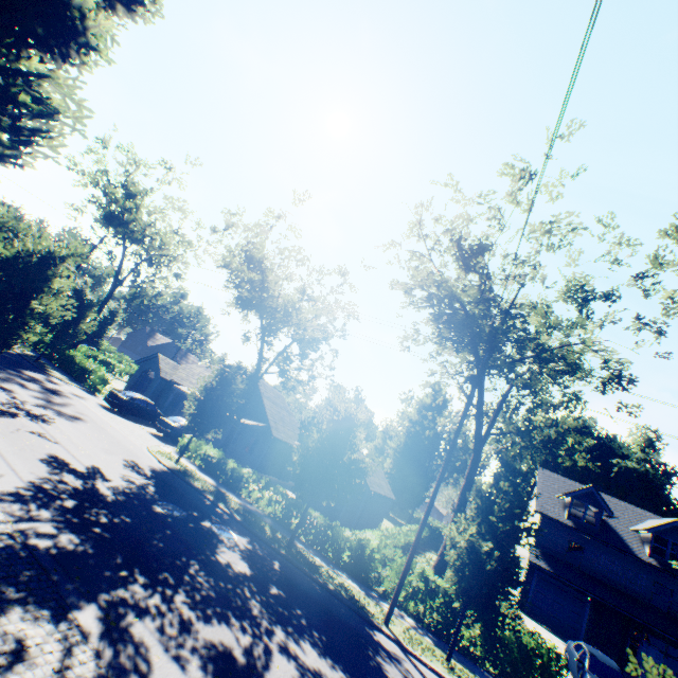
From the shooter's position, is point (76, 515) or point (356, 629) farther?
point (356, 629)

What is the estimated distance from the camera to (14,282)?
1084cm

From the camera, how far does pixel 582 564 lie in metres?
24.5

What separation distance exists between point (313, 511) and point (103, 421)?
43.4 ft

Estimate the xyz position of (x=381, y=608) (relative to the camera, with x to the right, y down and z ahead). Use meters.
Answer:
(1.68, 10.57, 13.29)

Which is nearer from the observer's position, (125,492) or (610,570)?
(125,492)

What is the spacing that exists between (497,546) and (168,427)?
69.3ft

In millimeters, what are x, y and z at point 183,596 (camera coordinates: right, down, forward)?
(-3609, 5998, 7883)

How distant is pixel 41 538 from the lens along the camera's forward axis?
729cm

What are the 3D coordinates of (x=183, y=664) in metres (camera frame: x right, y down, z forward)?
(-2.76, 5.79, 6.02)

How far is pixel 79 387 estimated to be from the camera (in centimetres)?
2562

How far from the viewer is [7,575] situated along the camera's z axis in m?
5.86

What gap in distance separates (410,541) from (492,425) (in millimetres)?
15987

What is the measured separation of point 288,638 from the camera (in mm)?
8453

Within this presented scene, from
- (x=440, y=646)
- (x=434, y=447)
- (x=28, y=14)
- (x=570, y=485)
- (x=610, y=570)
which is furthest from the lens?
(x=434, y=447)

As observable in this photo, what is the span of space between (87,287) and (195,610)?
63.3 meters

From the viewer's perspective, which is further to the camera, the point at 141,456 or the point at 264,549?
the point at 141,456

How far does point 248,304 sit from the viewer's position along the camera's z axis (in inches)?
819

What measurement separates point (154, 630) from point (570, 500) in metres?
30.4

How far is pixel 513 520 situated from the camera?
12.9 meters

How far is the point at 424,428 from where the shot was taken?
2343 inches

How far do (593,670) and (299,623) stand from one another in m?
14.9

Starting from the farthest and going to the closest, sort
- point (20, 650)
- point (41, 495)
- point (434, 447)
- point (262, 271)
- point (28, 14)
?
point (434, 447), point (262, 271), point (41, 495), point (28, 14), point (20, 650)
